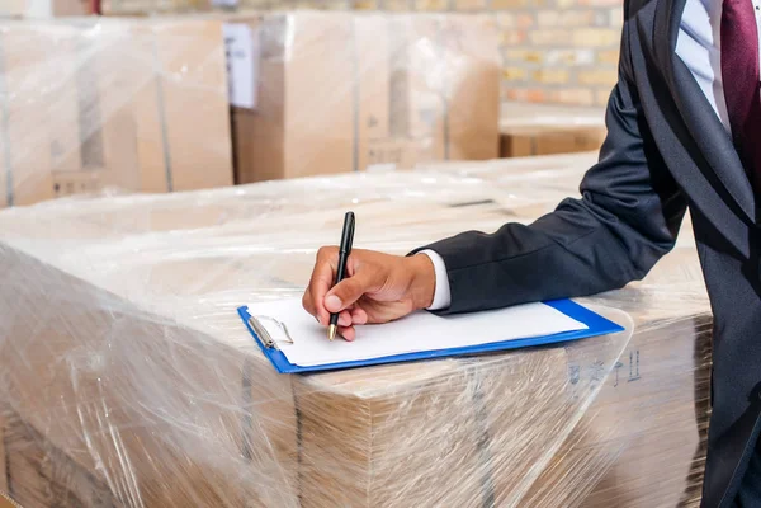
the black pen located at (343, 266) maximum length:
0.12 m
the blue clipboard located at (469, 349) measured length:
0.33 m
the white paper located at (406, 332) estimated length:
0.29 m
range to the suit sleeve located at (578, 227):
1.51 m
